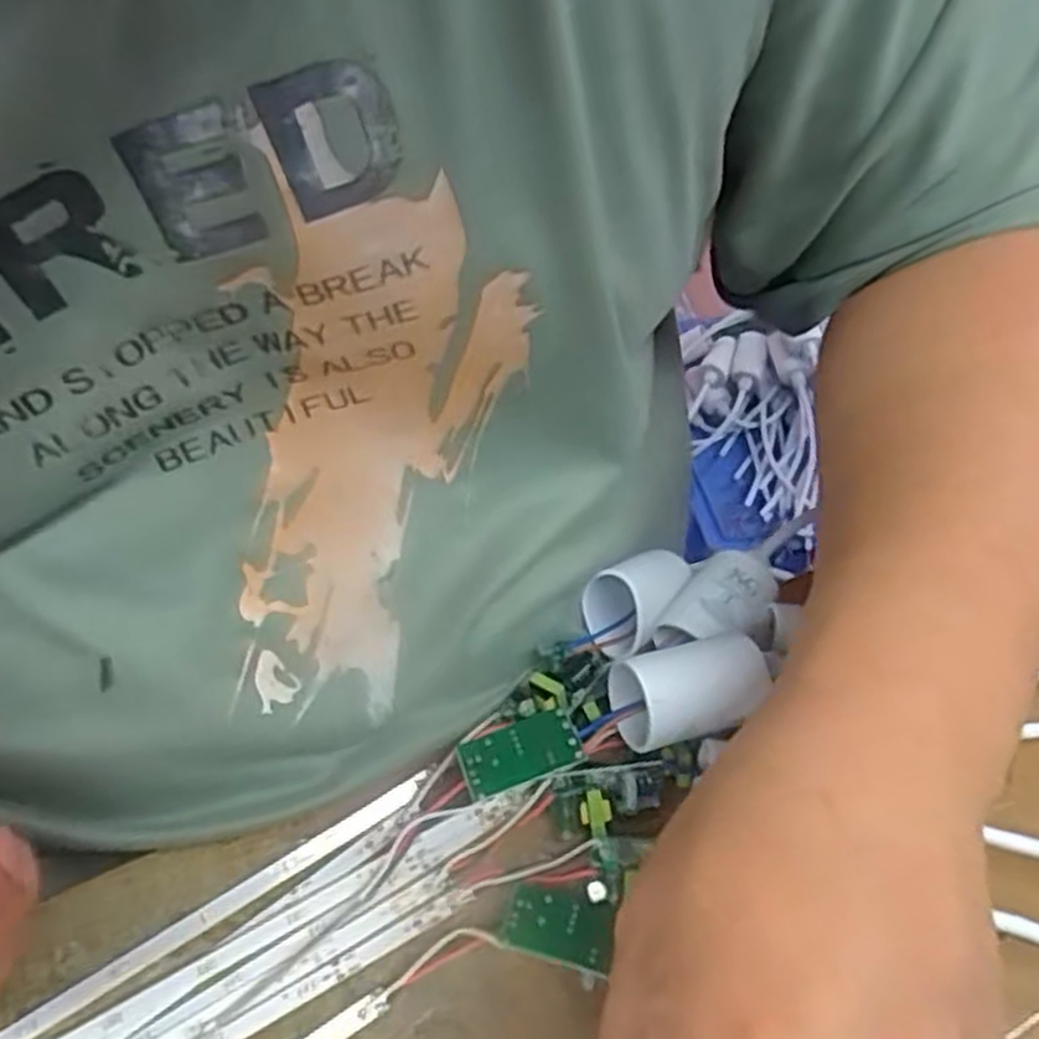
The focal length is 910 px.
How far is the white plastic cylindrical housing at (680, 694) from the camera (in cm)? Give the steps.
Endpoints: (611, 708), (769, 666)
Physical size ≈ 4.9 cm
Size in the image = √((769 − 611)² + (708 − 666)²) = 163 px
Depth = focal length × physical size ÷ size in the image = 910 × 4.9 ÷ 163 = 27.4 cm
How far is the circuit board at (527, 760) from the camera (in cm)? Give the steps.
Endpoints: (462, 774), (575, 729)
Physical size ≈ 3.7 cm
Size in the image = √((575 − 462)² + (774 − 729)²) = 122 px
Depth = focal length × physical size ÷ size in the image = 910 × 3.7 ÷ 122 = 27.6 cm
